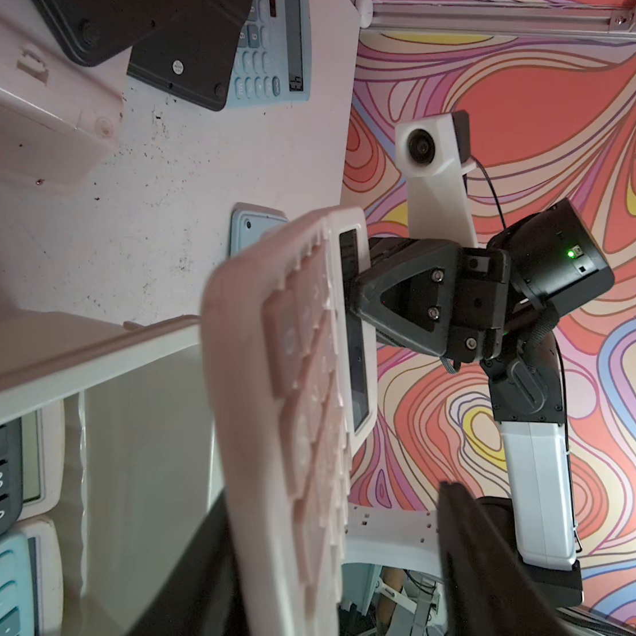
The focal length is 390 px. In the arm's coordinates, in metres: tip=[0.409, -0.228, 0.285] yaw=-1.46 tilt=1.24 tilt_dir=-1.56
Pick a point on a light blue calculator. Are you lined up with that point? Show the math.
Light blue calculator: pixel (273, 64)
Spot straight below the gripper: (20, 377)
Gap right in the image: about 0.366 m
Gap up in the image: about 0.060 m
Image right, in the arm's axes = (cos(yaw), sin(yaw)) = (cos(-1.46), sin(-1.46)) = (0.111, -0.994)
Image up, in the arm's axes = (-sin(yaw), cos(yaw)) = (0.994, 0.111)
Move = gap right * image right + gap up * image up = 0.366 * (0.111, -0.994) + 0.060 * (0.994, 0.111) = (0.100, -0.357) m
Goal = tip + move = (0.409, -0.228) + (0.100, -0.357) = (0.509, -0.585) m
Length of the move = sqrt(0.100^2 + (-0.357)^2) = 0.371 m
Lined up (within 0.02 m)? 0.371 >= 0.02, so no
